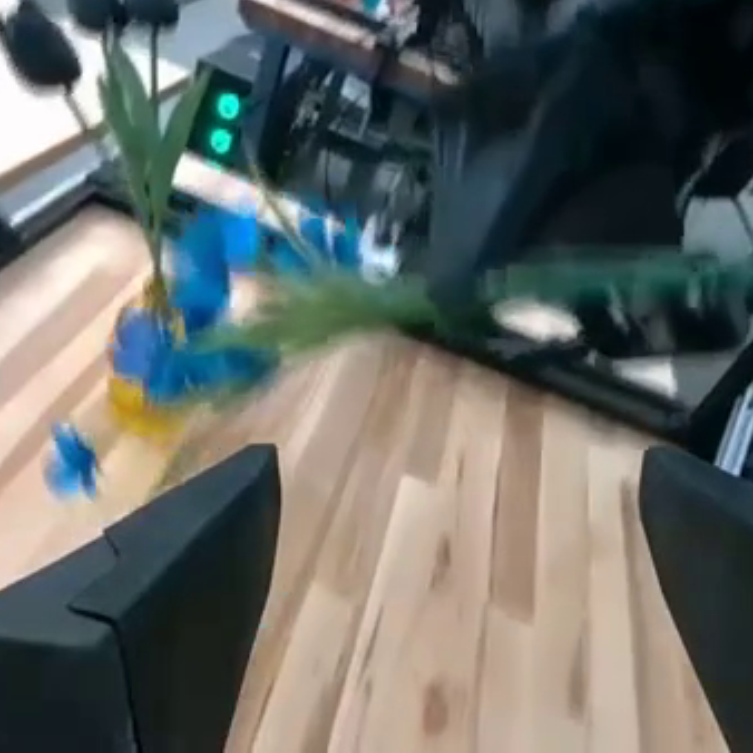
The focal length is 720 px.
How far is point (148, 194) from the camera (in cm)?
49.2
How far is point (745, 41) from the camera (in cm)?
20.5
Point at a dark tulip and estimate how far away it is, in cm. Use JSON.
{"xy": [38, 52], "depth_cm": 36.4}
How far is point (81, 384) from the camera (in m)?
0.591
